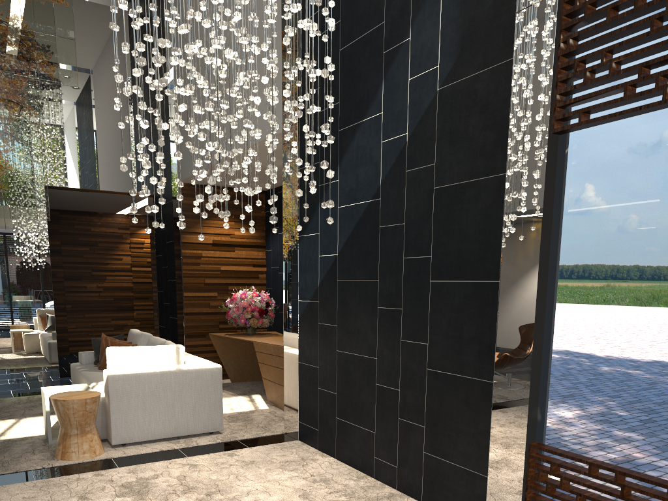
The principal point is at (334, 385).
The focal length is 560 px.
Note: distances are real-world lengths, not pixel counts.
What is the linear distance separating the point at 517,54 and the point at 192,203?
19.2 feet

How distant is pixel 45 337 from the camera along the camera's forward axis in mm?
8379

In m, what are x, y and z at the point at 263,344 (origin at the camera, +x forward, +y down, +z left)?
(6.80, -0.50, 0.85)

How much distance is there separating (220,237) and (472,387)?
19.1ft

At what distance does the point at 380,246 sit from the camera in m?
3.94

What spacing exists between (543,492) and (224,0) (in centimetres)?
590

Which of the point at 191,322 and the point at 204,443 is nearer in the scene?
the point at 204,443

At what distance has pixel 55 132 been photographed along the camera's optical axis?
26.4 feet

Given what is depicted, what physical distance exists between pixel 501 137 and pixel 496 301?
856mm

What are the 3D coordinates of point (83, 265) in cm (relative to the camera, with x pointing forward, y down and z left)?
(1115, -239, 497)

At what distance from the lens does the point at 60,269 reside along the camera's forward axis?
10.9 meters

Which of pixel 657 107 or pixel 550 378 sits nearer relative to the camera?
pixel 657 107

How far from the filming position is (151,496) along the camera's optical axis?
386 centimetres

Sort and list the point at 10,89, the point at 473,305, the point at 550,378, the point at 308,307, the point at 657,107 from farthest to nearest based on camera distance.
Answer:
the point at 10,89 > the point at 308,307 > the point at 473,305 > the point at 550,378 > the point at 657,107

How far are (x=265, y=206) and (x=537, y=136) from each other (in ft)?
20.2

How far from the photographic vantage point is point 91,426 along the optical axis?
15.4ft

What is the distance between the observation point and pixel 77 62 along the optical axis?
805 centimetres

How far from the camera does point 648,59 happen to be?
2293 mm

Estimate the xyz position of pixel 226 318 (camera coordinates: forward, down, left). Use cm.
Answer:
(774, -93, 148)

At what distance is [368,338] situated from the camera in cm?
416

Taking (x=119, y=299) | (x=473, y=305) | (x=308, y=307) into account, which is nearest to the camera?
(x=473, y=305)

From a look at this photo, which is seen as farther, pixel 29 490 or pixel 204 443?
pixel 204 443

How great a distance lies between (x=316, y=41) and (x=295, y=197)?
119cm
